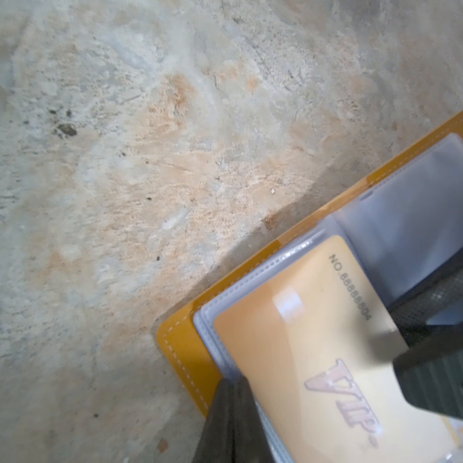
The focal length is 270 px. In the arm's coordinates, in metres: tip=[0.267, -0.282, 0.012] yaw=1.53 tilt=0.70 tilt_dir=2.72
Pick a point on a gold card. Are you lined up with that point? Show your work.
Gold card: at (310, 349)
Where the gripper would land if it went straight down: (222, 386)
Error right in the image: about 0.025 m
Error up in the image: about 0.014 m
Image right, in the arm's axes = (cos(yaw), sin(yaw)) = (cos(1.53), sin(1.53)) = (0.041, 0.999)
Image up, in the arm's axes = (-sin(yaw), cos(yaw)) = (-0.999, 0.041)
Move = error right * image right + error up * image up = 0.025 * (0.041, 0.999) + 0.014 * (-0.999, 0.041) = (-0.013, 0.026) m
Goal = tip + move = (0.267, -0.282) + (-0.013, 0.026) = (0.254, -0.256) m
Distance to move = sqrt((-0.013)^2 + 0.026^2) = 0.029 m
Lined up (within 0.02 m)? 0.029 >= 0.02, so no
